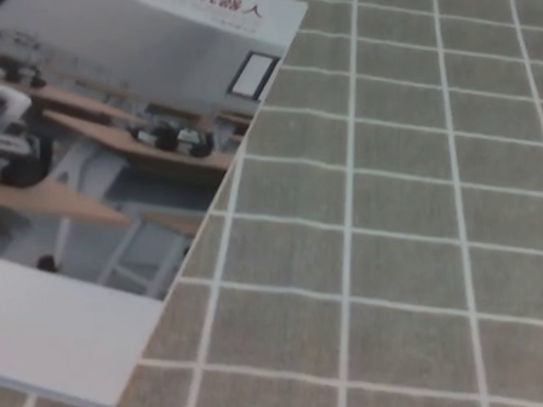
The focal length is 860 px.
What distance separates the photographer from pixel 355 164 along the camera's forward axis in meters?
0.336

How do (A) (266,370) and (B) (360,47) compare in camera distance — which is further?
(B) (360,47)

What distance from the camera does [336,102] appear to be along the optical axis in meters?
0.361

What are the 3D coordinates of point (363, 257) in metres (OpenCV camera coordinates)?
(0.032, 0.019, 0.303)

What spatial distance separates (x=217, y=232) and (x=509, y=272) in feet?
0.345

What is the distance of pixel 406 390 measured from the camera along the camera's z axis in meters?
0.271

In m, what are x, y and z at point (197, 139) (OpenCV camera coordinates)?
(-0.029, -0.026, 0.350)

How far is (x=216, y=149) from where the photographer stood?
0.347 m

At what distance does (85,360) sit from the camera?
262mm

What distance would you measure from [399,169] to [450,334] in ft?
0.254

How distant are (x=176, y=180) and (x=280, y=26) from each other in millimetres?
113

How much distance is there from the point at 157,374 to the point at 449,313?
0.099 meters

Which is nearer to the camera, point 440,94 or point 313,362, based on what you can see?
point 313,362

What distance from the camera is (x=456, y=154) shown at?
0.348 meters

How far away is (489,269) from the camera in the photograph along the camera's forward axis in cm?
30.7

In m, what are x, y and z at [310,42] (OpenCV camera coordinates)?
(0.018, -0.073, 0.391)

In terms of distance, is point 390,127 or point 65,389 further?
point 390,127

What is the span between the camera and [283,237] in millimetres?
305

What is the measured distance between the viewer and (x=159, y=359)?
0.267 metres

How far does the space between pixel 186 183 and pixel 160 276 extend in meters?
0.046
